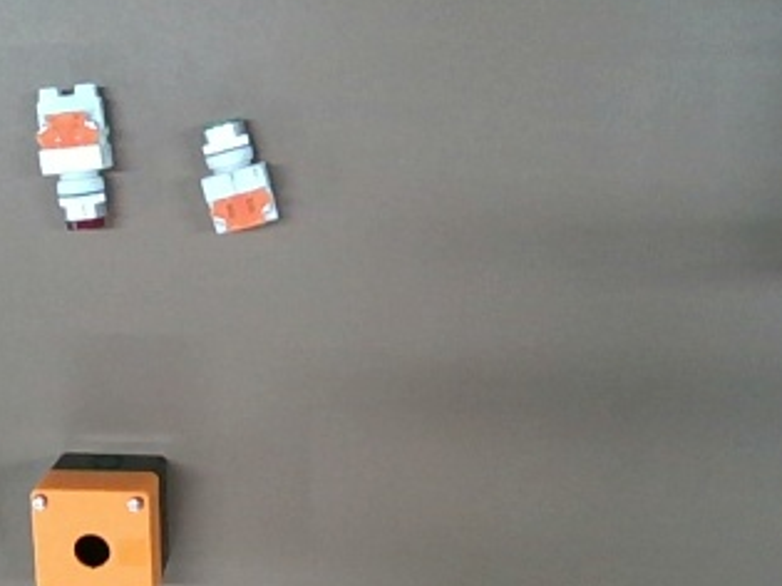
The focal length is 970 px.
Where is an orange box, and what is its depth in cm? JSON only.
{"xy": [100, 535], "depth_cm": 57.2}
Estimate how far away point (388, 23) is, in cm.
55.6
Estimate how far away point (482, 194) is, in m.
0.575
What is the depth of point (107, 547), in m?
0.587
